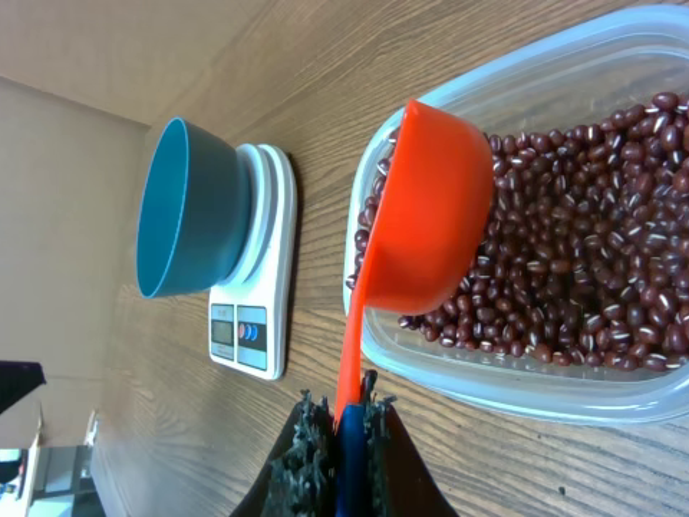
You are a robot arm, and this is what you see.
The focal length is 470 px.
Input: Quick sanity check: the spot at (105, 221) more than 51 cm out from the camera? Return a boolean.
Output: True
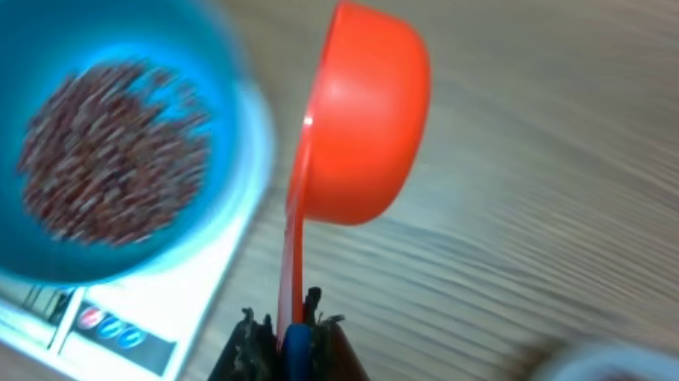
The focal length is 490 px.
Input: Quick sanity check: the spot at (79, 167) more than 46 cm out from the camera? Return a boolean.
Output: False
